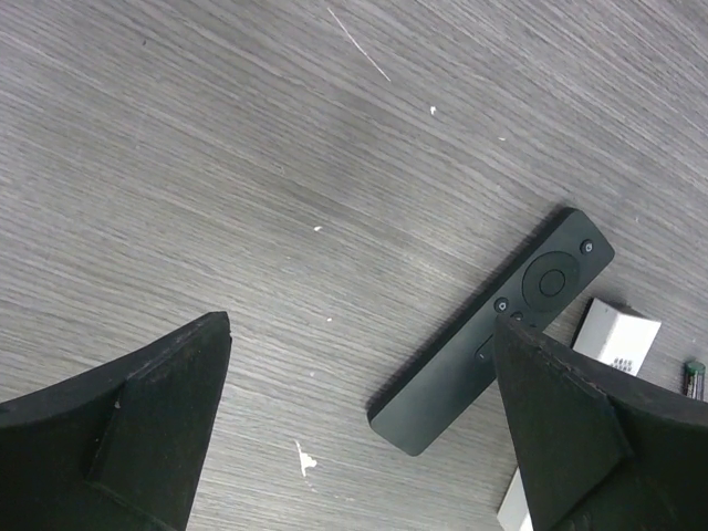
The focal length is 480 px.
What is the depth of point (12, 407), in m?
0.076
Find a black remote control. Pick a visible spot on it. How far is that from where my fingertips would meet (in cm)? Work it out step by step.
Where the fingertips would meet: at (358, 325), depth: about 14.9 cm
Black remote control: at (569, 254), depth: about 23.4 cm
Ahead = object depth - fingertip depth = 23.4 - 14.9 = 8.5 cm
Right of the fingertips: about 10.2 cm
Down from the fingertips: about -2.4 cm
Straight-line distance = sqrt(ahead^2 + right^2 + down^2) = sqrt(8.5^2 + 10.2^2 + (-2.4)^2) = 13.5 cm
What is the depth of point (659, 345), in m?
0.284
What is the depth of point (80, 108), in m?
0.181
